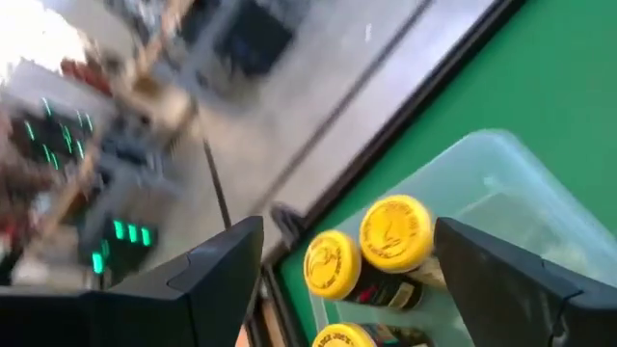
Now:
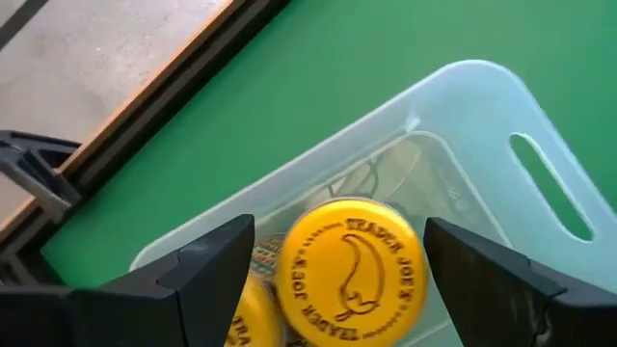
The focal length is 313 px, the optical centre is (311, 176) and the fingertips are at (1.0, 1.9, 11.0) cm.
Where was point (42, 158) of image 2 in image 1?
[289, 217]
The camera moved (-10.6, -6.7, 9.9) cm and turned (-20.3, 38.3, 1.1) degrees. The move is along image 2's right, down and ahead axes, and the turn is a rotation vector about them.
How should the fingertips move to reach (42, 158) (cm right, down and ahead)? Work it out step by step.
Same point in image 1: (289, 217)
Lens distortion: small
With the camera's turn undone = (289, 217) rotated by (20.3, -38.3, -1.1) degrees = (20, 97)
Shift in y = 97 - 158 = -61 px
Pixels from centre = 97 - 176 = -79 px
Depth = (focal length * move down - pixels from centre * move ahead) / shift = (313 * (-6.7) - (-79) * 9.9) / (-61) = (-2097.1 - (-782.1)) / (-61) = -1315 / (-61) = 21.6 cm
Right of the camera ~ -18.8 cm
Down from the camera ~ -1.3 cm
From the fingertips = (right, down, depth) - fingertips = (-18.8, -1.3, 21.6) - (1.0, 1.9, 11.0) = (-19.8, -3.2, 10.6) cm
Would closing now pinch that exact spot? no
